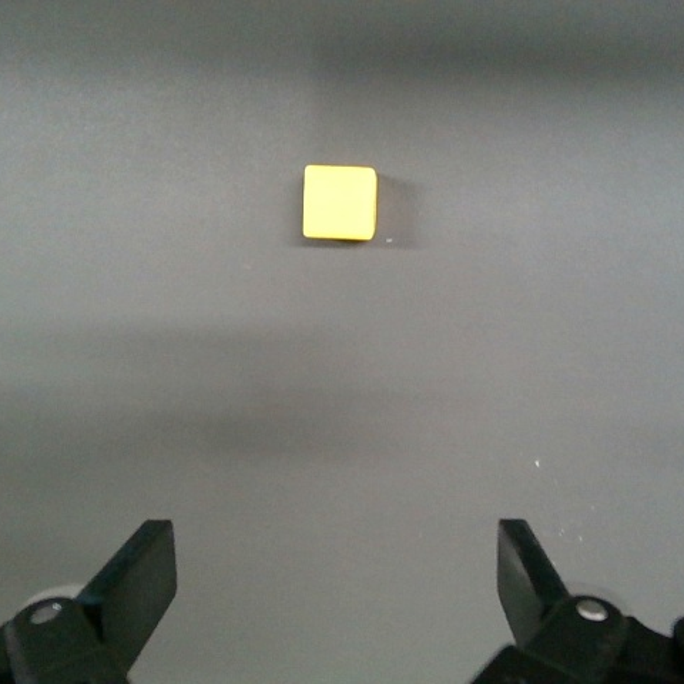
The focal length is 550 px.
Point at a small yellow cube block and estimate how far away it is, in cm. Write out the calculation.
Pixel: (339, 193)
Endpoints: (338, 238), (341, 165)
Apparent size = √((341 − 338)² + (238 − 165)²) = 73 px
True size ≈ 5.0 cm
Distance = focal length × true size / apparent size = 550 × 5.0 / 73 = 37.7 cm
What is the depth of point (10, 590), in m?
0.545
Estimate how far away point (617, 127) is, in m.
0.415
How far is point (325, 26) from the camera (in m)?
0.409
